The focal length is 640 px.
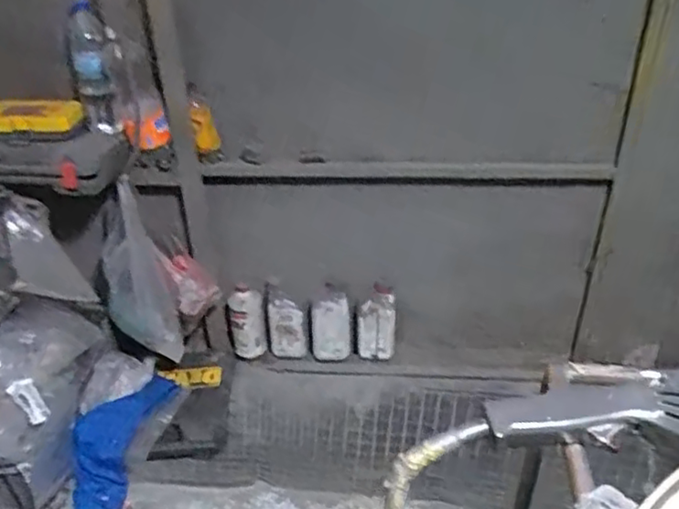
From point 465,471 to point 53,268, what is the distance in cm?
98.5

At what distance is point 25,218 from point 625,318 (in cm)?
156.0

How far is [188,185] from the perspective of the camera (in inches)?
55.67

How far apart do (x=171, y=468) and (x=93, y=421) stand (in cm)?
19.9

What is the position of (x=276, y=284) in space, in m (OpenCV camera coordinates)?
(-0.150, 0.071, 1.543)

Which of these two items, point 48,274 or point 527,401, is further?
point 48,274

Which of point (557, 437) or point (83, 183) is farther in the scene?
point (83, 183)

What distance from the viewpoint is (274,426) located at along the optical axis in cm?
153.0

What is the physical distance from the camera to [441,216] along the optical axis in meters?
1.495

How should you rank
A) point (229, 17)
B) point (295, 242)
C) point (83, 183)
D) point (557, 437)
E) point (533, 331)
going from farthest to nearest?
point (533, 331) > point (295, 242) > point (229, 17) > point (83, 183) > point (557, 437)

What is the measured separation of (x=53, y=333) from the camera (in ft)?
5.084

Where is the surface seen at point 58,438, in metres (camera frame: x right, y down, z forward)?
(-0.604, 0.394, 1.380)

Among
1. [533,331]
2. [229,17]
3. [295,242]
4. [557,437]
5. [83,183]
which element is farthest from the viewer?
[533,331]

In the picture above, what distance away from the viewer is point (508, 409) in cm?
60.6

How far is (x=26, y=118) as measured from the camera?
1.248m

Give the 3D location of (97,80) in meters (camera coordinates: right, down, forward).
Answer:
(-0.483, -0.348, 1.284)

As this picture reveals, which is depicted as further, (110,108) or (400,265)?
(400,265)

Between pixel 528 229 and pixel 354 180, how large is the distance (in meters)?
0.472

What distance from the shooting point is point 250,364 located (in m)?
1.661

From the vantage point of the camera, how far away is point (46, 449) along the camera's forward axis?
1.332 meters

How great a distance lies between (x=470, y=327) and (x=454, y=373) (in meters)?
0.131

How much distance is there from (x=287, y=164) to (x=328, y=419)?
60.6cm

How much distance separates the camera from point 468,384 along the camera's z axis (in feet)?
5.354
